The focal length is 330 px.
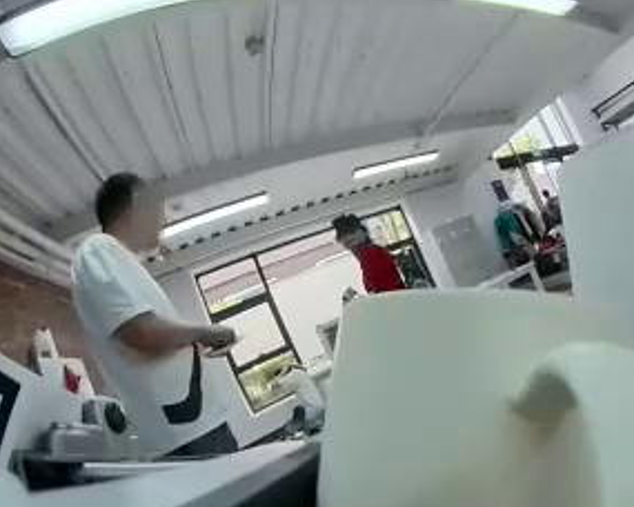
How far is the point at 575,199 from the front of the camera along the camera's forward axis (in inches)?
10.03

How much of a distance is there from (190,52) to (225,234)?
3122 mm

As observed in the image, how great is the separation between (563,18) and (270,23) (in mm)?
2492

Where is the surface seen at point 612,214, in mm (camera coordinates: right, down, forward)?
(244, -41, 211)

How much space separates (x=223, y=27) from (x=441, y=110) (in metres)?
2.458

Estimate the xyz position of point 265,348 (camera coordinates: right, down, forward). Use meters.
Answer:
(-0.752, 1.291, 4.888)

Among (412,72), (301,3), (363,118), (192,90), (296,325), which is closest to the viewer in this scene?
(301,3)

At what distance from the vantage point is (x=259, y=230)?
16.834 feet

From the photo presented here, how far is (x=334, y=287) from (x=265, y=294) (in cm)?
98.0

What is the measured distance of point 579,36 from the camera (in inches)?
99.38

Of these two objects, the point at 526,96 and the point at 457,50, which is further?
the point at 526,96

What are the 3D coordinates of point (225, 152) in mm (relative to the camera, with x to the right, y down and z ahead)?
(-875, -926, 3335)

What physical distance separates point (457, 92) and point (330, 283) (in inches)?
122.00

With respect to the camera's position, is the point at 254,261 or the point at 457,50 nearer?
the point at 457,50

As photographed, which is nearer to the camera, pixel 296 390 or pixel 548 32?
pixel 548 32

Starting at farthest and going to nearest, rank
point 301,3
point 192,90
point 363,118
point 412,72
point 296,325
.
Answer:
point 296,325 → point 363,118 → point 412,72 → point 192,90 → point 301,3

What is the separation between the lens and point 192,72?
90.69 inches

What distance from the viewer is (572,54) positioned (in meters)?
2.852

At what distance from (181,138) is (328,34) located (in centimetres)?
143.6

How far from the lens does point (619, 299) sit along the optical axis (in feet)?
0.665

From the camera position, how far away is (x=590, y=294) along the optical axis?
0.241 m

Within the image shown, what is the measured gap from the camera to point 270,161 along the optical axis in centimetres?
350.3

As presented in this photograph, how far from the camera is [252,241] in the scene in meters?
5.153
